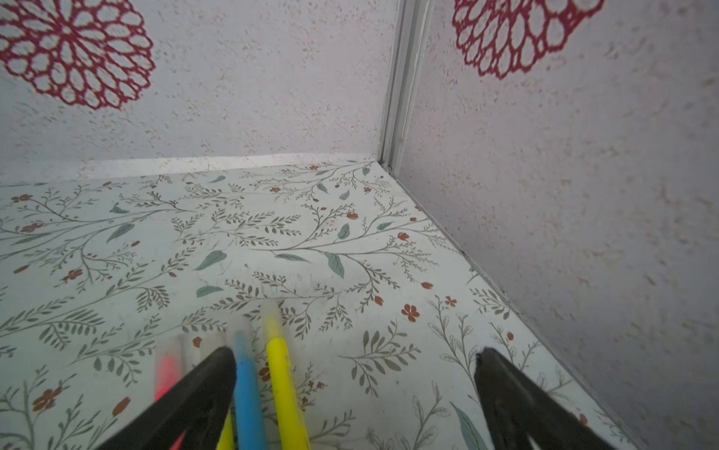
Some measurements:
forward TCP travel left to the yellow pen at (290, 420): 0.025 metres.
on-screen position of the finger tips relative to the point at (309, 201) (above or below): Below.
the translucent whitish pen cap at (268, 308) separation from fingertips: 0.146 metres.
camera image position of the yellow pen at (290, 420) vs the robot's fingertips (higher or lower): Lower.
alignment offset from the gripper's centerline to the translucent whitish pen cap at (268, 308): Left by 0.075 metres, down by 0.075 metres.
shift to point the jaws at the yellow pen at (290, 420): Left by 0.040 metres, down by 0.087 metres.
